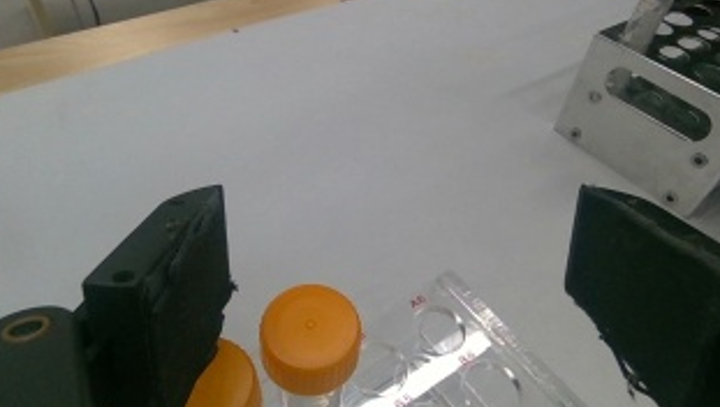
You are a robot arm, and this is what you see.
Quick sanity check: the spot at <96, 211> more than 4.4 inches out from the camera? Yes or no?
yes

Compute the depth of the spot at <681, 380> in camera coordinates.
~2.8 inches

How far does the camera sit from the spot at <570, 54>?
~17.0 inches

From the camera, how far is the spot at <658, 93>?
~11.8 inches

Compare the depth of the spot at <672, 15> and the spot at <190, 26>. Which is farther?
the spot at <190, 26>

